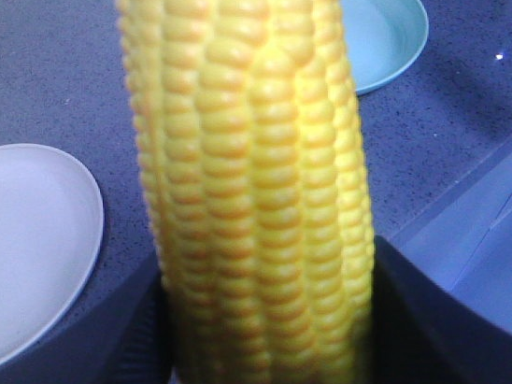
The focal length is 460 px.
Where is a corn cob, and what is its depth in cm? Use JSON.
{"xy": [239, 83], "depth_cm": 7.8}
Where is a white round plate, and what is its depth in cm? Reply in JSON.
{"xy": [385, 18], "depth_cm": 51.2}
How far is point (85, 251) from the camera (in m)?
0.365
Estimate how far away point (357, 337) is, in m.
0.092
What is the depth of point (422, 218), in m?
0.383
